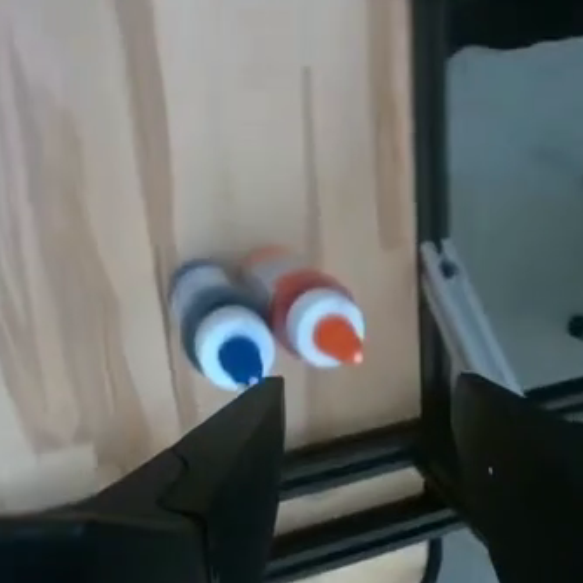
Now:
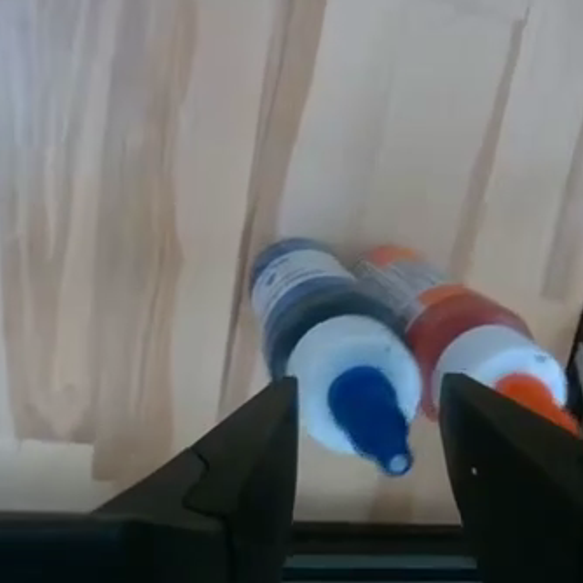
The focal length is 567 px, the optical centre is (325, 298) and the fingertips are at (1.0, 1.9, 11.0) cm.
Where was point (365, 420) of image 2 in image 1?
[241, 367]
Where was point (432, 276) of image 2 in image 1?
[288, 263]
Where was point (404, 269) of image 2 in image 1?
[267, 264]
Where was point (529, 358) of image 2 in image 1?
[333, 304]
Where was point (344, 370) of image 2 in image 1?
[225, 341]
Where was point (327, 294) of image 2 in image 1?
[210, 301]
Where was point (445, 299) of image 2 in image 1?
[286, 281]
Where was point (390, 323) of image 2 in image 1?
[251, 306]
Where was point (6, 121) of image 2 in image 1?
out of view
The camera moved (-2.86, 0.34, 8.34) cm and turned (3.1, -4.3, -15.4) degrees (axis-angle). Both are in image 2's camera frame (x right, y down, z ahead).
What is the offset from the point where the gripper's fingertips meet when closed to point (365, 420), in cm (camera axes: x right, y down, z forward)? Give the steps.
Same point in image 1: (241, 367)
Lens distortion: small
With the camera's turn undone = (241, 367) rotated by (-3.1, 4.3, 15.4) degrees = (264, 378)
Disparity in x = 264 - 365 = -101 px
Pixels from centre = 264 - 325 = -61 px
Depth = (focal length × move right - pixels from centre × move ahead) / disparity = (567 × (-2.86) - (-61) × 8.34) / (-101) = (-1621.62 - (-508.74)) / (-101) = -1112.88 / (-101) = 11.0 cm
Right of the camera = (x - centre x) × depth / focal length = (365 - 325) × 11.0 / 567 = 0.8 cm
Down from the camera = (y - centre y) × depth / focal length = (420 - 298) × 11.0 / 567 = 2.4 cm
Offset = (right, down, depth) - fingertips = (0.8, 2.4, 11.0) - (1.0, 1.9, 11.0) = (-0.2, 0.5, 0.0) cm
Between the fingers? yes
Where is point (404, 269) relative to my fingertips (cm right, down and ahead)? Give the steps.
Same point in image 1: (267, 264)
Lens distortion: small
With the camera's turn undone = (267, 264) rotated by (-3.1, 4.3, 15.4) degrees = (316, 286)
Disparity in x = 316 - 404 = -88 px
Pixels from centre = 316 - 325 = -9 px
Depth = (focal length × move right - pixels from centre × move ahead) / disparity = (567 × (-2.86) - (-9) × 8.34) / (-88) = (-1621.62 - (-75.06)) / (-88) = -1546.56 / (-88) = 17.6 cm
Right of the camera = (x - centre x) × depth / focal length = (404 - 325) × 17.6 / 567 = 2.5 cm
Down from the camera = (y - centre y) × depth / focal length = (269 - 298) × 17.6 / 567 = -0.9 cm
Offset = (right, down, depth) - fingertips = (2.5, -0.9, 17.6) - (1.0, 1.9, 11.0) = (1.5, -2.8, 6.6) cm
Between the fingers? no
